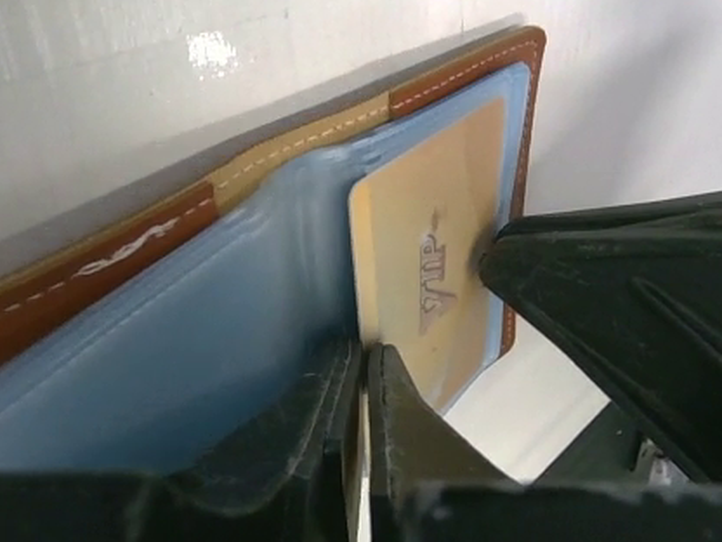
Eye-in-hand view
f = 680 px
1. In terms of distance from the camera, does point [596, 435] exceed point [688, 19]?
yes
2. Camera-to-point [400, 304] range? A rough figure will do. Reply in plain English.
Measured from the camera, point [400, 304] is 156 millimeters away.
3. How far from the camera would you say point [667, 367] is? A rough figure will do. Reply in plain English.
In camera coordinates, point [667, 367] has a depth of 154 millimeters.
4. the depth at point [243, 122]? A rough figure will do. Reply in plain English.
Measured from the camera, point [243, 122] is 120 millimeters away.
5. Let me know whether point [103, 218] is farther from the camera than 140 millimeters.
no
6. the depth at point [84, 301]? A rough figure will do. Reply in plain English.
The estimated depth of point [84, 301] from the camera is 102 millimeters.
